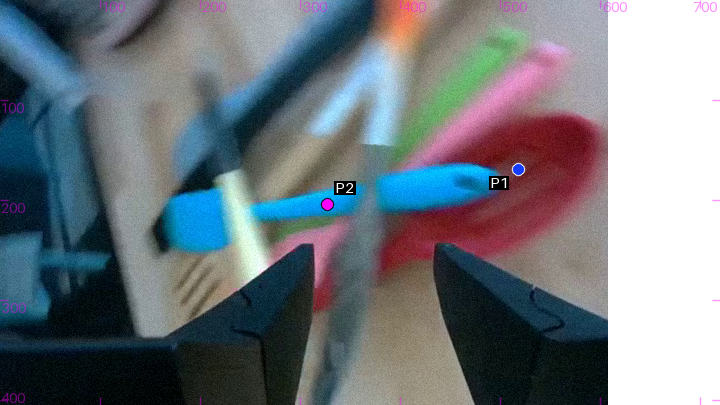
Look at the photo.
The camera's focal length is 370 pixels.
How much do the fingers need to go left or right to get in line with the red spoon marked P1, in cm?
6.1 cm right
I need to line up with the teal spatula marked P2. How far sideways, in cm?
2.1 cm left
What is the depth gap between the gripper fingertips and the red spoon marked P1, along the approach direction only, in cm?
About 5.3 cm
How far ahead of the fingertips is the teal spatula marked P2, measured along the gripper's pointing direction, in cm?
About 7.5 cm
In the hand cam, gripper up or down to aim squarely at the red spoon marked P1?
Up
